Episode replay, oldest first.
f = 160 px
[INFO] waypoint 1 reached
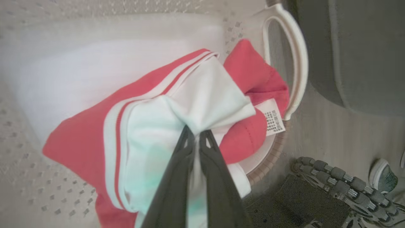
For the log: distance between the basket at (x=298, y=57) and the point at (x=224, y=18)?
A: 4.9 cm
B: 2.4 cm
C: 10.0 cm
C
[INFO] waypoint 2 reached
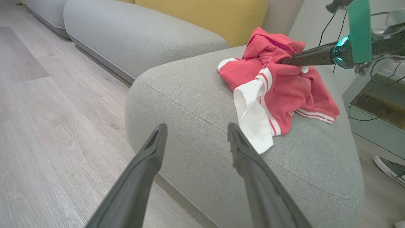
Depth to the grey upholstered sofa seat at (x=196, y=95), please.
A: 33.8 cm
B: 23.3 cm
A
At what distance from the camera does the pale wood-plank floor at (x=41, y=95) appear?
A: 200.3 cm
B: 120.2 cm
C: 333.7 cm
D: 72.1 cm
D
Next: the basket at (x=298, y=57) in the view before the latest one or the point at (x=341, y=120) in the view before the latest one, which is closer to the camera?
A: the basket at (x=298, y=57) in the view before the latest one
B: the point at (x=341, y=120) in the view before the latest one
A
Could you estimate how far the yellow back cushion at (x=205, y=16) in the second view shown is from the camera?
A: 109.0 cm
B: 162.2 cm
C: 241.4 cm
A
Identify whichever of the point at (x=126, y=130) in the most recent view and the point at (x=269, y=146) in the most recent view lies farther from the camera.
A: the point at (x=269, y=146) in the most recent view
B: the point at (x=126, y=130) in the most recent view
B
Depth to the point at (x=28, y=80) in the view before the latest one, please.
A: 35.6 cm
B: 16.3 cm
B
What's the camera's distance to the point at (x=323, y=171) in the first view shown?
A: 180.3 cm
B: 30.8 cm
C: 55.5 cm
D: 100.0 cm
B
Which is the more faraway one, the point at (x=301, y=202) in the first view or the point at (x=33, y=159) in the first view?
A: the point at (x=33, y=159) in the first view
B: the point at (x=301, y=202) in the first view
B
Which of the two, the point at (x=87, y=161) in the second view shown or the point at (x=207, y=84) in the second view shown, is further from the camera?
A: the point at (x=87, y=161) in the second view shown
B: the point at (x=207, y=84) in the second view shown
A
